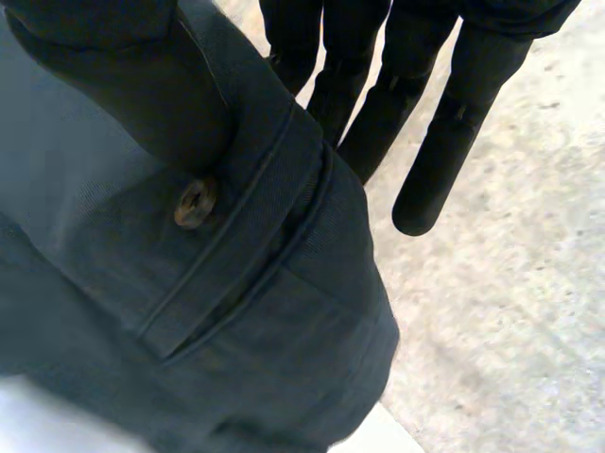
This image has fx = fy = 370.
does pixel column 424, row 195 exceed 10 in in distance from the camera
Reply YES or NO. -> NO.
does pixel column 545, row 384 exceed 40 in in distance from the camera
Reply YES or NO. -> NO.
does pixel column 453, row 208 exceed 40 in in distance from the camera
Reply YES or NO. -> NO.
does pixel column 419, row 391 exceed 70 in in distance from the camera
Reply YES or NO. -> NO.
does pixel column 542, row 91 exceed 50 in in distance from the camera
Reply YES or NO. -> NO.
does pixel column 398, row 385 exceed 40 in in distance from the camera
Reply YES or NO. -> NO.
